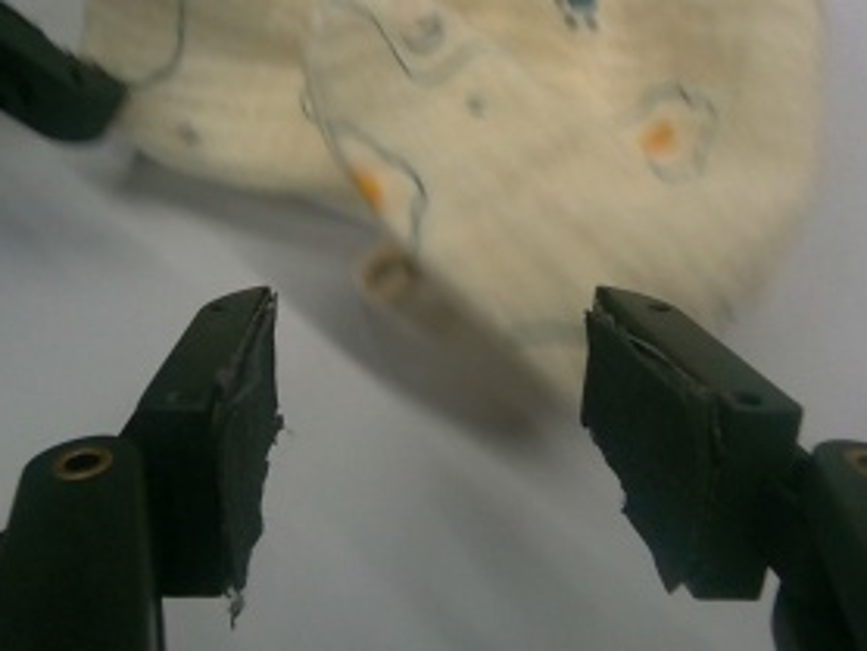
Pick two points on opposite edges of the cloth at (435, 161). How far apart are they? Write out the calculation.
True size ≈ 17.3 cm
Endpoints: (163, 161), (815, 161)
Apparent size = 815 − 163 = 652 px
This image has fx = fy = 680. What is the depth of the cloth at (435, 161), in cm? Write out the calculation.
Depth = focal length × true size / apparent size = 680 × 17.3 / 652 = 18.0 cm
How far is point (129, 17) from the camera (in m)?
0.185
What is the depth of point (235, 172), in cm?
18.9
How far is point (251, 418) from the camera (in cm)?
8.2
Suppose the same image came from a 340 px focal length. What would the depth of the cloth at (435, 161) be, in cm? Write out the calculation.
Depth = focal length × true size / apparent size = 340 × 17.3 / 652 = 9.0 cm
